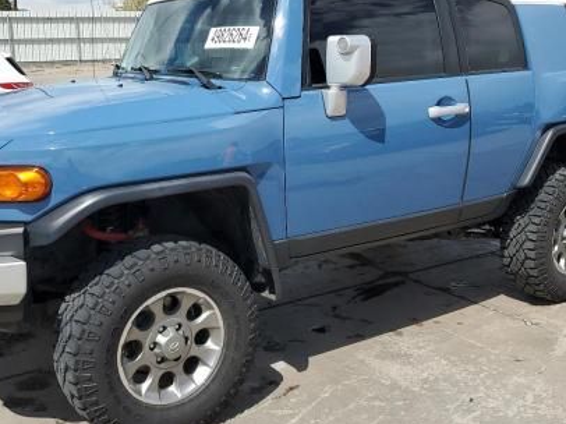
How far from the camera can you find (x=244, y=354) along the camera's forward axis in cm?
310

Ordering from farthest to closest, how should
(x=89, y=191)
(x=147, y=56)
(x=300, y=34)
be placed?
(x=147, y=56)
(x=300, y=34)
(x=89, y=191)

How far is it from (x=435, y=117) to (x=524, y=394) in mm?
1397

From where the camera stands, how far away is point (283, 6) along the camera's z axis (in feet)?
10.4

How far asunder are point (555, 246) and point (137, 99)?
2789mm

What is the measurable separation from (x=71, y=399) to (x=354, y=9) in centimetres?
219

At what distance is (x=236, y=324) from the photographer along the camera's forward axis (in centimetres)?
305

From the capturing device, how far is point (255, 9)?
3.27m

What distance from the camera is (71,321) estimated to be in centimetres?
270

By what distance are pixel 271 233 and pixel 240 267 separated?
0.28 meters

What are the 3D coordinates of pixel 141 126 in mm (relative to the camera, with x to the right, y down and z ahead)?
(-560, -339, 2755)

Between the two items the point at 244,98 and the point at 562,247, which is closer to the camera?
the point at 244,98

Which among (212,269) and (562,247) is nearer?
(212,269)

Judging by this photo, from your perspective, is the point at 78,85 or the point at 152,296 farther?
the point at 78,85

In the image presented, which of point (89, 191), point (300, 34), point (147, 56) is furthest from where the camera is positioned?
point (147, 56)

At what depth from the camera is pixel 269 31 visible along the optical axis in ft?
10.4

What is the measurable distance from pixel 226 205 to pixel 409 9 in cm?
142

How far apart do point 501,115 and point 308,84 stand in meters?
1.29

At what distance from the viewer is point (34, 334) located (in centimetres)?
407

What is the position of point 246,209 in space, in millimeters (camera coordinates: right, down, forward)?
(-165, -10, 3128)

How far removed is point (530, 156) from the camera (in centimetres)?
412

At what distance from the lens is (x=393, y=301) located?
4.61 metres

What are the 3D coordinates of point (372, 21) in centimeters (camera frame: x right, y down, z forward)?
(44, -94, 348)
